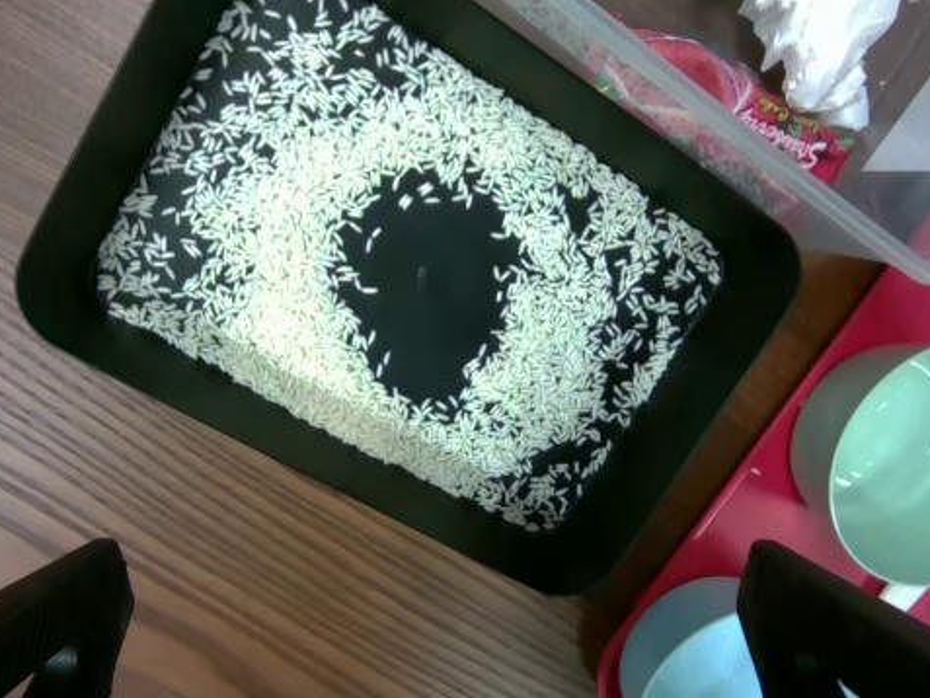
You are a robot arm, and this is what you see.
Determine the axial distance between the fingertips and the white tissue at column 817, row 32. Answer in mm.
Answer:
208 mm
What side-to-side motion aligns the claw with the white tissue at column 817, row 32? Answer in mm.
Answer:
150 mm to the right
gripper cam: up or down to line up with the white tissue at column 817, row 32?
Answer:
up
